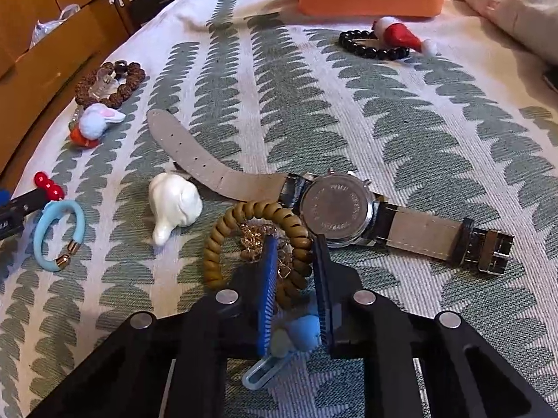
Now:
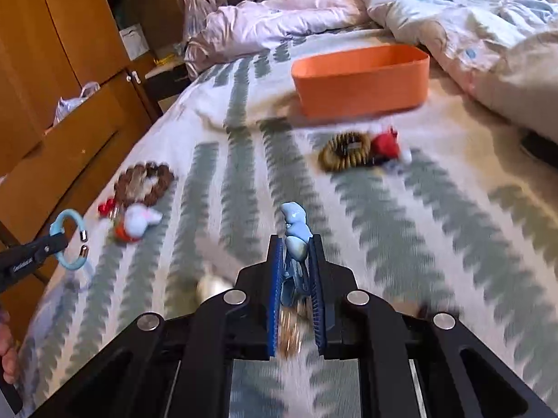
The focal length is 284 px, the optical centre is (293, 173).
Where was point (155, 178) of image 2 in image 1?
[123, 79]
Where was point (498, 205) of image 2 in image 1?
[533, 123]
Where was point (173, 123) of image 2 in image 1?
[151, 30]
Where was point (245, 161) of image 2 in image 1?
[228, 56]
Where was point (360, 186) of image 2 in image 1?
[370, 75]
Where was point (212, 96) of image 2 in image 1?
[197, 4]
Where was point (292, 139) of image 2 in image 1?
[285, 33]
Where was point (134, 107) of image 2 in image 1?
[116, 30]
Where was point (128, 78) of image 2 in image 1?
[111, 0]
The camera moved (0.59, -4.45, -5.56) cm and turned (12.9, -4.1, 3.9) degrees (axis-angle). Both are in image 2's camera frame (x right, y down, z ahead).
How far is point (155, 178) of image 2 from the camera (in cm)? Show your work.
Same point in image 1: (123, 79)
Lens distortion: too large to triangulate
Estimated depth ≈ 41.4 cm
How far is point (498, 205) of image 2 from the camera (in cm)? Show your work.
Same point in image 1: (533, 123)
Lens distortion: too large to triangulate
Estimated depth ≈ 20.0 cm
